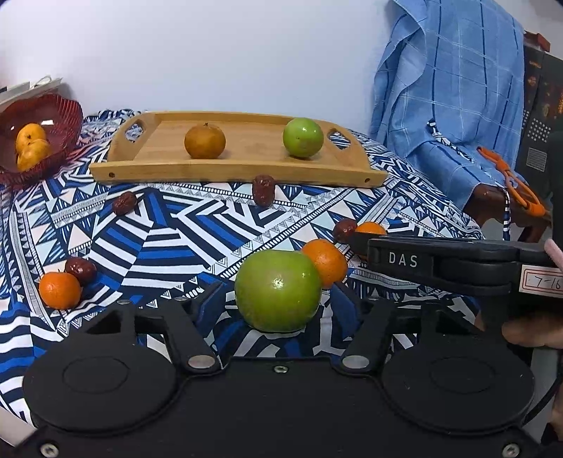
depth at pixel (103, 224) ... 8.7 inches
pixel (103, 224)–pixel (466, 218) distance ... 21.0 inches
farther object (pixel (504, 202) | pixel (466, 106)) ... pixel (466, 106)
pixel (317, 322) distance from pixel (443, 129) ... 28.7 inches
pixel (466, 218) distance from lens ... 15.1 inches
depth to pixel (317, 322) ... 6.8 inches
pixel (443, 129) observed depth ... 24.7 inches
